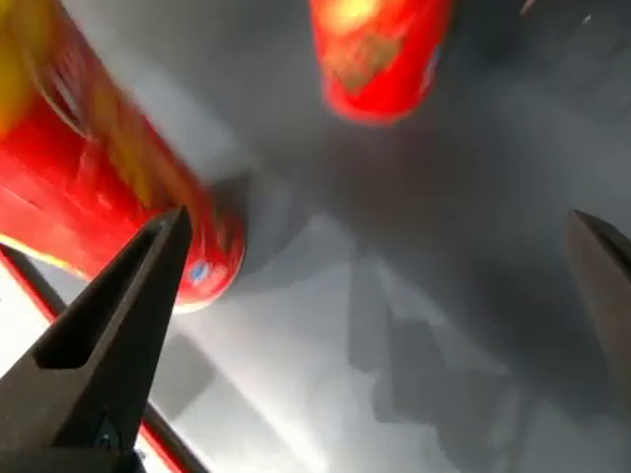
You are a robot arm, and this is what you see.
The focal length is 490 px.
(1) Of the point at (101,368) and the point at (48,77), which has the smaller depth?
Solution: The point at (101,368).
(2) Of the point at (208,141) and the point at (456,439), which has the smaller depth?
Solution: The point at (456,439).
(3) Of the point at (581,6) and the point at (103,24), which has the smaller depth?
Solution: The point at (581,6).
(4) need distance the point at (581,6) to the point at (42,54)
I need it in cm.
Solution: 25.3 centimeters.
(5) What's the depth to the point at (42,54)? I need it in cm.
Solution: 11.0 centimeters.
